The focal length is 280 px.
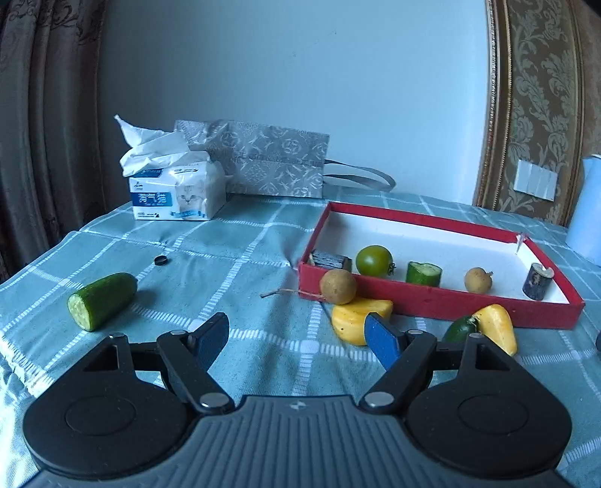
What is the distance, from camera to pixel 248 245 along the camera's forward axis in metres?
0.324

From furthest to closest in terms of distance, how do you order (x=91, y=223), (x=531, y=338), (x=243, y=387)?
(x=91, y=223)
(x=531, y=338)
(x=243, y=387)

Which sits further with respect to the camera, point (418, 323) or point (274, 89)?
point (274, 89)

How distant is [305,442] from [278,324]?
0.164m

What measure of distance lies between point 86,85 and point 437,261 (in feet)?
3.740

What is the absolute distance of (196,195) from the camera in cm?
36.4

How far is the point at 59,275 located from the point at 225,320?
25.9 cm

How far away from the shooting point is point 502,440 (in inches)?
1.46

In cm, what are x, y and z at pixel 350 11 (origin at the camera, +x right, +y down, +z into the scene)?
(14.3, -65.3, 54.9)

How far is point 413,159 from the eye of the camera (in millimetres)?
705

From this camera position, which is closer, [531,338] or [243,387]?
[243,387]

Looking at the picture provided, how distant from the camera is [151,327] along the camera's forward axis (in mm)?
194

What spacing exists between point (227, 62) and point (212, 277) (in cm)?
70.1

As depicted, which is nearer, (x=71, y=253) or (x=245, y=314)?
(x=245, y=314)

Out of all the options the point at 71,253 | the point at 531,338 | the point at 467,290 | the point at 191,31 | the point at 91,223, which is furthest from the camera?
the point at 191,31

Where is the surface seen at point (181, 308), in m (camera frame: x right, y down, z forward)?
(-0.097, 0.048, 0.218)

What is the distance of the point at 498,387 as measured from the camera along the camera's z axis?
0.179 feet

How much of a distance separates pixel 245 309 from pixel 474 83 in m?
0.810

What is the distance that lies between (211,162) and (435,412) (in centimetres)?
40.6

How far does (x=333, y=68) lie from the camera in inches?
24.98

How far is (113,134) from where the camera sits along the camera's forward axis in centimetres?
78.1

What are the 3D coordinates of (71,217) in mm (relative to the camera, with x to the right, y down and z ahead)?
(-715, -104, 671)

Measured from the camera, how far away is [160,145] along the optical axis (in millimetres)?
349
